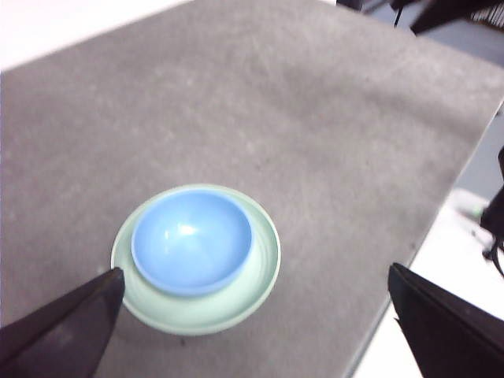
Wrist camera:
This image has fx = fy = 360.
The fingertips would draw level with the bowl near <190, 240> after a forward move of thirty-one centimetres.
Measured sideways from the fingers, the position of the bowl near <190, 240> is nine centimetres left.
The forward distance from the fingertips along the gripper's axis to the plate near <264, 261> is twenty-eight centimetres.
